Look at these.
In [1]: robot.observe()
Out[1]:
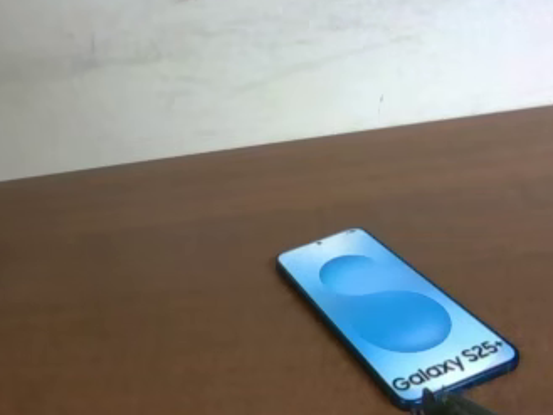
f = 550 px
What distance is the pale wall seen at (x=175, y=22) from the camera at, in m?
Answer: Approximately 0.556m.
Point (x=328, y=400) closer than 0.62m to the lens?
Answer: Yes.
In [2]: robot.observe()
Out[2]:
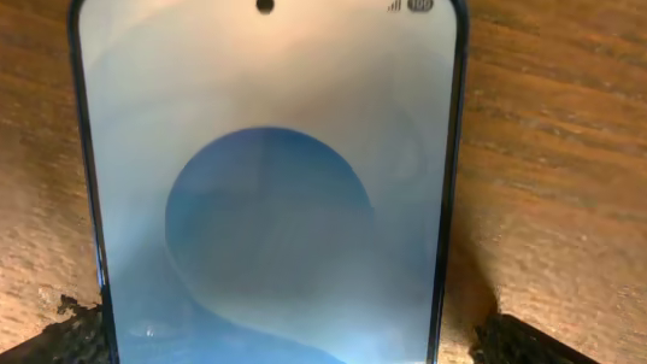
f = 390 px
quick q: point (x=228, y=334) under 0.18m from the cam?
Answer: Yes.
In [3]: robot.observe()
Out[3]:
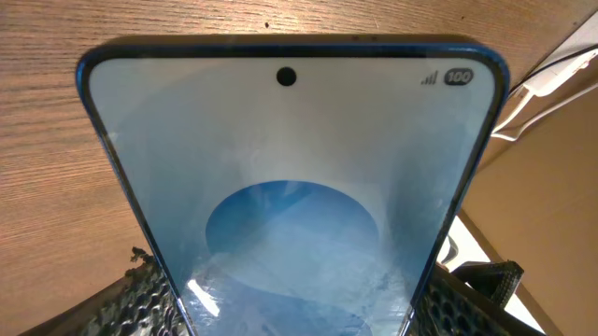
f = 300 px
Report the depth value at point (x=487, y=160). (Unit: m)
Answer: Approximately 0.727m.
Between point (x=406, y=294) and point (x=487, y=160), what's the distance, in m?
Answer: Approximately 0.769m.
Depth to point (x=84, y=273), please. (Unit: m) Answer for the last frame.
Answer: Approximately 0.232m.
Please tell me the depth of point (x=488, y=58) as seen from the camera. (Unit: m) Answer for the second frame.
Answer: Approximately 0.084m.
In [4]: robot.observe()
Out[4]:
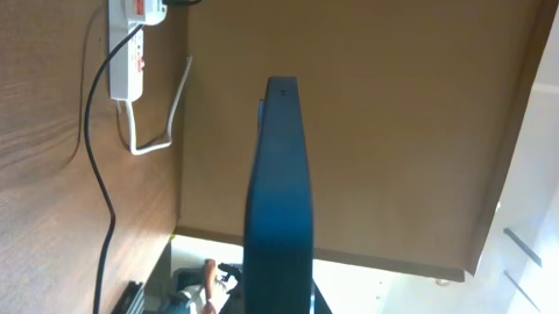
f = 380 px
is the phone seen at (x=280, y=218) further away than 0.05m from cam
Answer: Yes.
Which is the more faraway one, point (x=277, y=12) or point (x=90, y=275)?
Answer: Point (x=277, y=12).
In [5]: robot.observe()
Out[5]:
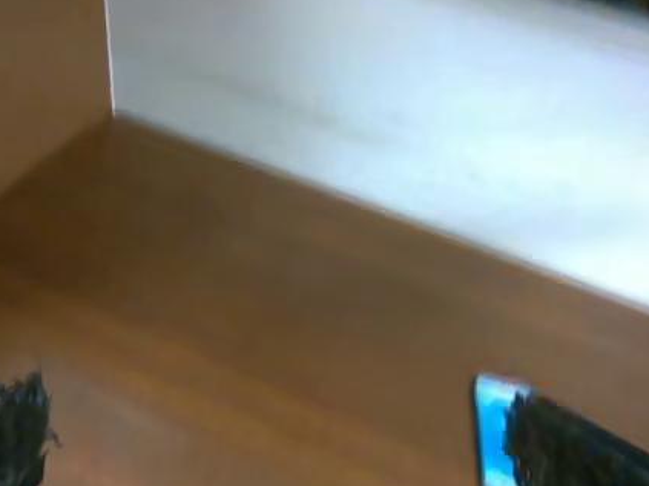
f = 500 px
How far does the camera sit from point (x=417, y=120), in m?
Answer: Approximately 0.796m.
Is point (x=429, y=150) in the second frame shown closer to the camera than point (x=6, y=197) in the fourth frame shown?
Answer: Yes.
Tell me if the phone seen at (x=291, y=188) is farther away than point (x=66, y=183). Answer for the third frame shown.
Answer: No.
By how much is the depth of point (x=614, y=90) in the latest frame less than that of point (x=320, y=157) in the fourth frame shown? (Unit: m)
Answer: 0.216m.
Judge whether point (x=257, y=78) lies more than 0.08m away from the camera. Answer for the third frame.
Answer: No.
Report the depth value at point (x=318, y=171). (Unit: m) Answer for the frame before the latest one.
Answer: Approximately 0.921m.
